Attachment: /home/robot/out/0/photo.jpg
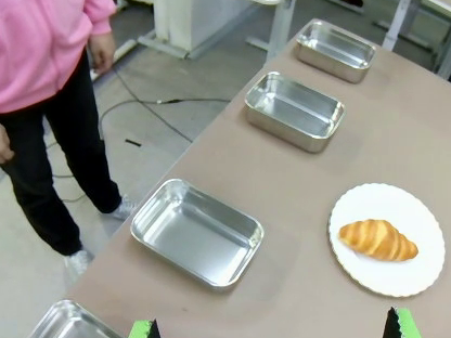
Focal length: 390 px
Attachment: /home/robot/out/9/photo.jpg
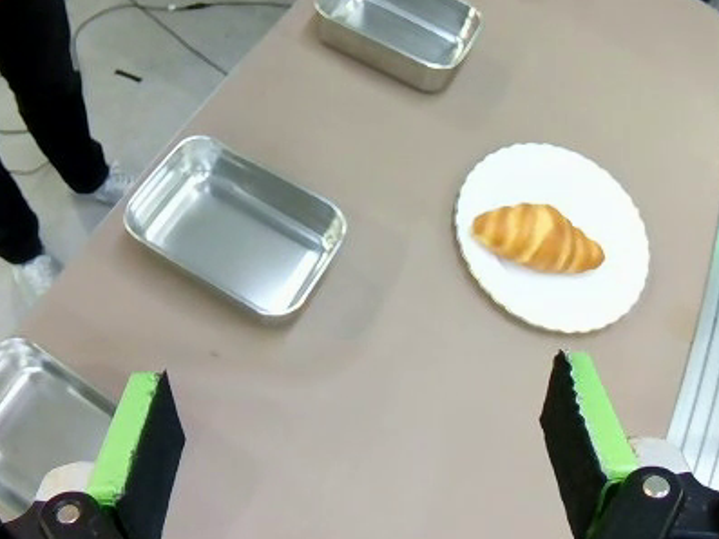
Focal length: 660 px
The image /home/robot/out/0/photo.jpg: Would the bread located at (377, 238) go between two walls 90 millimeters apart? yes
